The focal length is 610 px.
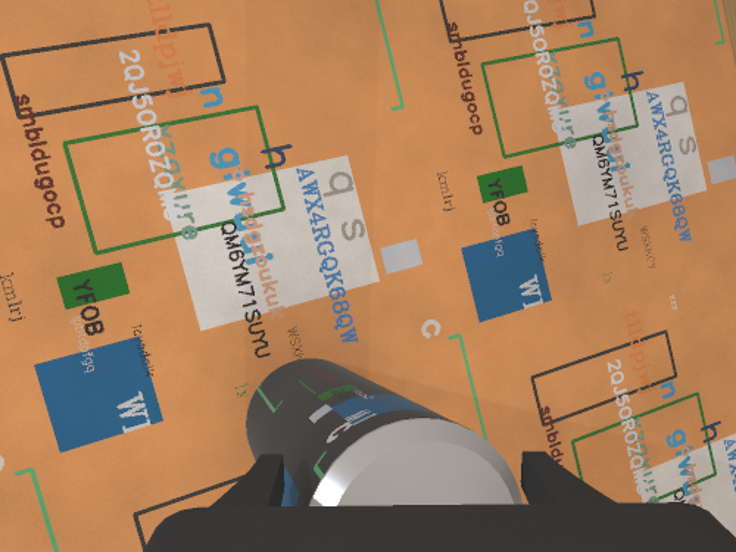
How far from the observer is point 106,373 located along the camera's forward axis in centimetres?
23.8

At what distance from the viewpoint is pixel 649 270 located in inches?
12.29

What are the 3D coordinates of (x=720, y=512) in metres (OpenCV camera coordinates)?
(0.184, 0.124, 0.322)

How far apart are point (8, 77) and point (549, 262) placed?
0.24 metres

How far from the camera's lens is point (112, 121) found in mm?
241

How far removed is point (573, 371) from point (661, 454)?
0.221 feet

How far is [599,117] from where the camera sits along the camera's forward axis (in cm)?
30.5

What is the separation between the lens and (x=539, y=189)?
0.968 feet

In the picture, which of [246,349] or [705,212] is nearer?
[246,349]

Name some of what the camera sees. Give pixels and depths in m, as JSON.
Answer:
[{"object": "can", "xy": [368, 443], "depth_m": 0.131}]

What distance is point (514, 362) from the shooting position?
0.949 feet

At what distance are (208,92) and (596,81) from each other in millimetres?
187

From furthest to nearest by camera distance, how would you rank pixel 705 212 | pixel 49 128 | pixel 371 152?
pixel 705 212 → pixel 371 152 → pixel 49 128

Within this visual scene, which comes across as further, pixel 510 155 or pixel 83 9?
pixel 510 155

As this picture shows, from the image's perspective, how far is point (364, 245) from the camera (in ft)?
0.88

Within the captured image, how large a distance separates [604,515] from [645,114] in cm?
28.3

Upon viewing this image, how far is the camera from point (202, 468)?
0.811ft

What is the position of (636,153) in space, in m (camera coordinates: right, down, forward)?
(0.134, -0.061, 0.311)
